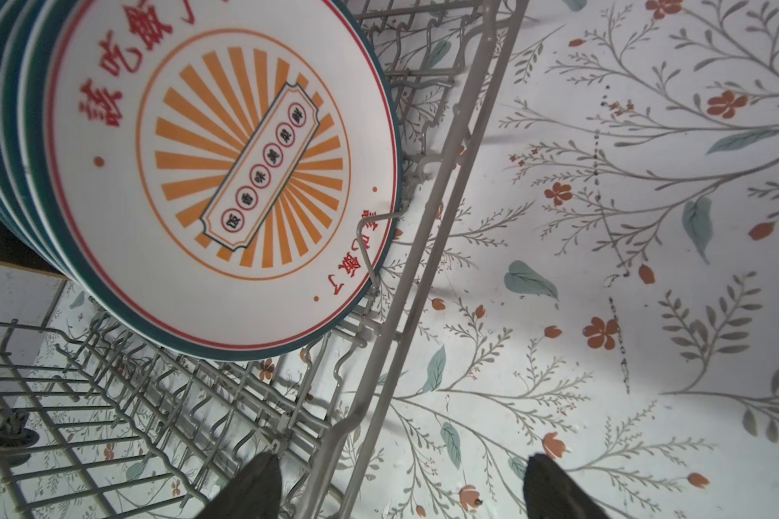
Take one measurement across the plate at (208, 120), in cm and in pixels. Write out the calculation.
True size ≈ 17.9 cm
Edges: (28, 179), (398, 179)
Size in pixels = 398 − 28 = 370 px
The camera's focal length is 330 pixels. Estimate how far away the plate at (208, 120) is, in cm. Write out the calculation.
Depth = focal length × true size / size in pixels = 330 × 17.9 / 370 = 16.0 cm
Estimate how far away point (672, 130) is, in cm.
18.4
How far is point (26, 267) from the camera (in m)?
0.197
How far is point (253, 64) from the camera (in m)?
0.158
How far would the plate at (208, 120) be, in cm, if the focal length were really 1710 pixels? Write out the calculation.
Depth = focal length × true size / size in pixels = 1710 × 17.9 / 370 = 82.7 cm
